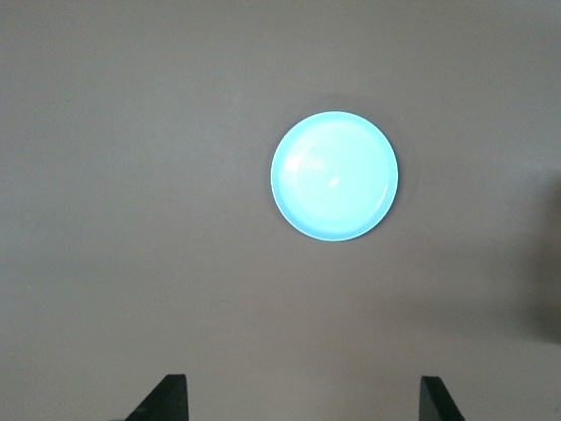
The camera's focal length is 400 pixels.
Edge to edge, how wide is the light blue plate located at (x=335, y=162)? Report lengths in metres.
0.184 metres.
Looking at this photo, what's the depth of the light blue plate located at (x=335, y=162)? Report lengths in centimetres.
58.5 centimetres.
